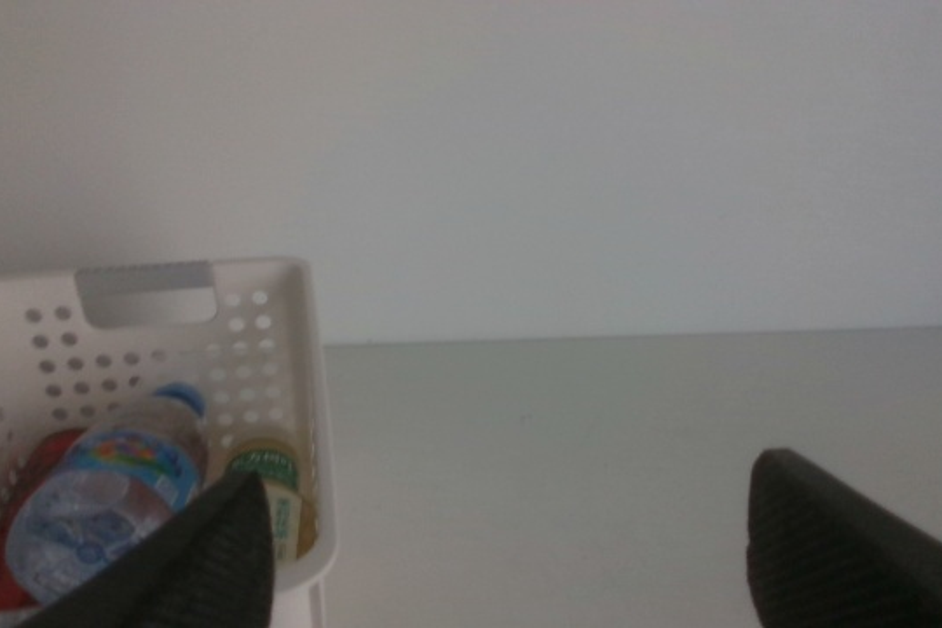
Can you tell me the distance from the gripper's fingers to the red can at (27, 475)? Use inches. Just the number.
16.7
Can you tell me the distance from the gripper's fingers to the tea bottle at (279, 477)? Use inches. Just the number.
14.1
